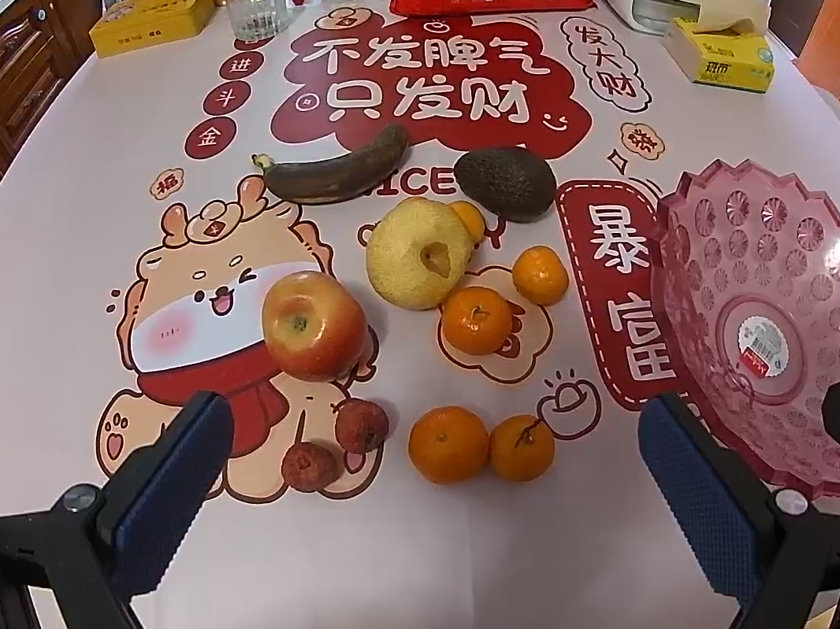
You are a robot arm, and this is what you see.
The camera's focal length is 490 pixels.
If the blackened banana rolls and bumps the dark avocado, does the dark avocado get pushed left or right as the camera sees it?
a. right
b. left
a
Would the claim 'the blackened banana sits to the left of the dark avocado from the camera's view' be accurate?
a. yes
b. no
a
